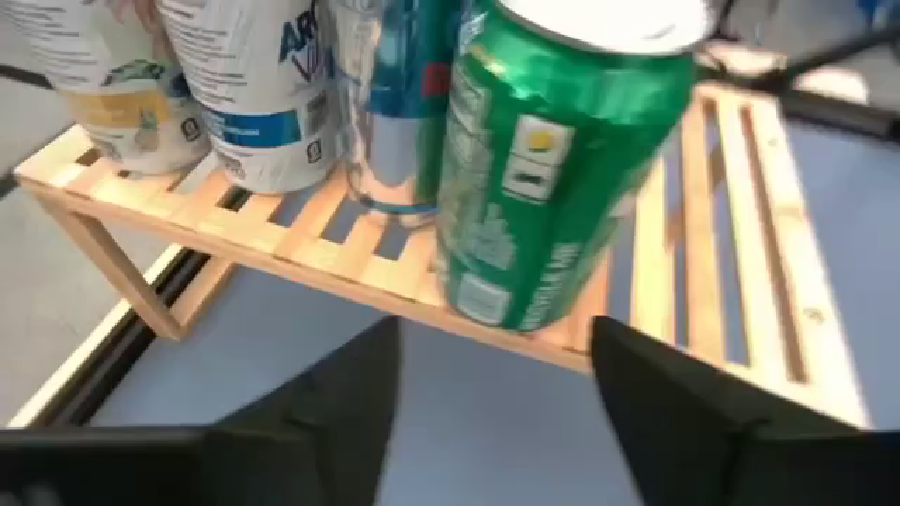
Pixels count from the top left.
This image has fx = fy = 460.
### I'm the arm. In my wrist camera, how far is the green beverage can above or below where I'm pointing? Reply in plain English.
In the wrist camera image, the vertical offset of the green beverage can from the gripper's pointing line is 6.1 centimeters up.

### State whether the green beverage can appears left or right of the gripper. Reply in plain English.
The green beverage can lies to the gripper's right.

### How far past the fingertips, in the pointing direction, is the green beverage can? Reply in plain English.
The approach-axis offset between the TCP and the green beverage can is 1.6 centimeters.

